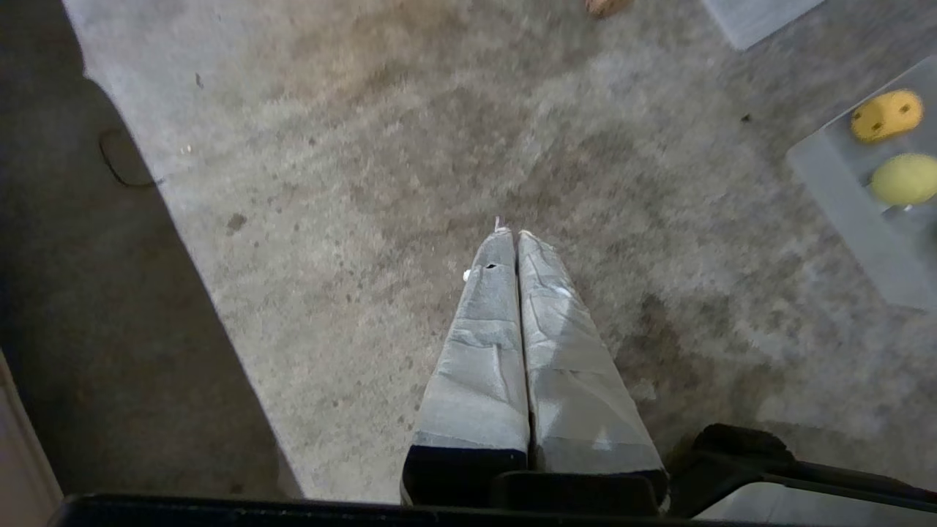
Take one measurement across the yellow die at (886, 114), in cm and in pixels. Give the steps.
Real size ≈ 5.4 cm
Edge pixels: (879, 95), (894, 136)
Size in the image = √((894 − 879)² + (136 − 95)²) = 44 px
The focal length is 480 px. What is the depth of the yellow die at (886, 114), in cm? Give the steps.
Distance from the camera = focal length × real size / size in the image = 480 × 5.4 / 44 = 58.9 cm
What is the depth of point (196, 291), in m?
0.590
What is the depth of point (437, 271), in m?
0.605
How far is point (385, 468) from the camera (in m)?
0.584
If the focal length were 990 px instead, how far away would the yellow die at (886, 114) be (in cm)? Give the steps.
Distance from the camera = focal length × real size / size in the image = 990 × 5.4 / 44 = 121.5 cm
